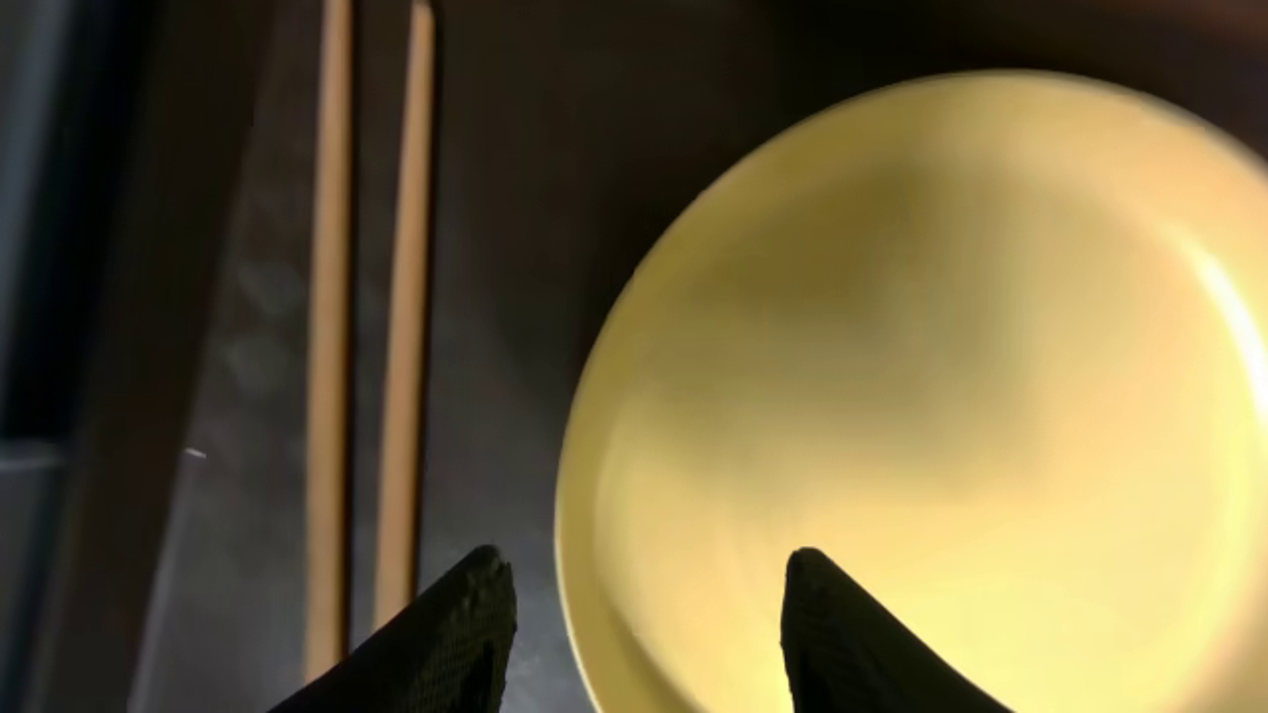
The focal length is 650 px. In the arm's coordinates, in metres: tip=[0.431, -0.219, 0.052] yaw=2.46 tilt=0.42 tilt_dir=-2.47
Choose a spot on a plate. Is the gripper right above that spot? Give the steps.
Plate: at (932, 397)
Going straight down, the gripper lands at: (612, 491)
Gap right in the picture ~ 0.076 m
Gap up in the picture ~ 0.022 m
Picture right, in the arm's axes = (cos(yaw), sin(yaw)) = (cos(2.46), sin(2.46)) = (-0.777, 0.630)
Picture up, in the arm's axes = (-sin(yaw), cos(yaw)) = (-0.630, -0.777)
Move = gap right * picture right + gap up * picture up = 0.076 * (-0.777, 0.630) + 0.022 * (-0.630, -0.777) = (-0.073, 0.031) m
New position = tip + move = (0.431, -0.219) + (-0.073, 0.031) = (0.358, -0.188) m
Distance to move = sqrt((-0.073)**2 + 0.031**2) = 0.079 m
Lined up (within 0.02 m)? 0.079 >= 0.02, so no
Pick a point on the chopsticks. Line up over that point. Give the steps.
Chopsticks: at (407, 317)
Going straight down, the gripper lands at: (612, 491)
Gap right in the picture ~ -0.046 m
Gap up in the picture ~ 0.040 m
Picture right, in the arm's axes = (cos(yaw), sin(yaw)) = (cos(2.46), sin(2.46)) = (-0.777, 0.630)
Picture up, in the arm's axes = (-sin(yaw), cos(yaw)) = (-0.630, -0.777)
Move = gap right * picture right + gap up * picture up = -0.046 * (-0.777, 0.630) + 0.040 * (-0.630, -0.777) = (0.011, -0.060) m
New position = tip + move = (0.431, -0.219) + (0.011, -0.060) = (0.442, -0.279) m
Distance to move = sqrt(0.011**2 + (-0.060)**2) = 0.061 m
Already lined up (within 0.02 m)? 0.061 >= 0.02, so no
